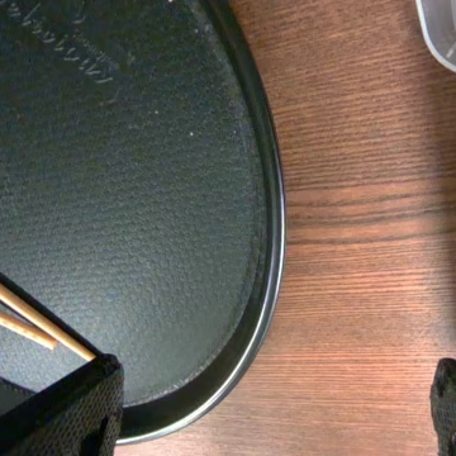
Operator here: in the gripper camera, should I jog up or down to aim at the round black tray at (77, 153)? Reply in plain English.
Answer: Move the hand up.
How far must the end effector move forward until its tips are level with the round black tray at (77, 153)? Reply in plain English.
Answer: Roughly 5.6 in ahead of the tips.
With respect to the gripper, is the round black tray at (77, 153) located on the left or on the right? Reply in plain English.
Answer: Hmm, left.
